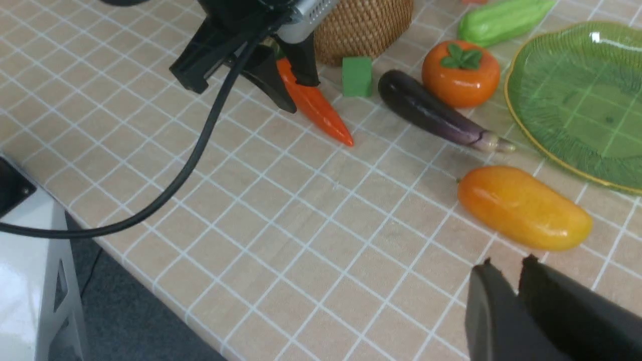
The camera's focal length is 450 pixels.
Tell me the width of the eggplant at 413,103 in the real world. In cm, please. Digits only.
3.5
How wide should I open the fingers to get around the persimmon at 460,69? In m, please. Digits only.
0.088
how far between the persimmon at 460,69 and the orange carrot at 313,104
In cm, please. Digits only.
17.1
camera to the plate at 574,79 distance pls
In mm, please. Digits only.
566
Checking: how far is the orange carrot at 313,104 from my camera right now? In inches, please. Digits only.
21.1
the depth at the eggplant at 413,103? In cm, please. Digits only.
51.8
